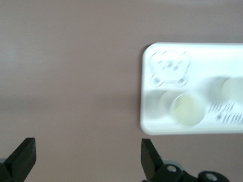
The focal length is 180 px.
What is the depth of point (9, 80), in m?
0.419
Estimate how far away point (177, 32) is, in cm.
43.1
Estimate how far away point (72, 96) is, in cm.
43.2
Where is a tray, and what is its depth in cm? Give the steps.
Location: (209, 55)
Opposite edges: (193, 43), (193, 134)
Size in pixels = 134 - 43 = 91 px
True size: about 23.0 cm
Distance from the camera = focal length * true size / size in pixels = 180 * 23.0 / 91 = 45.5 cm
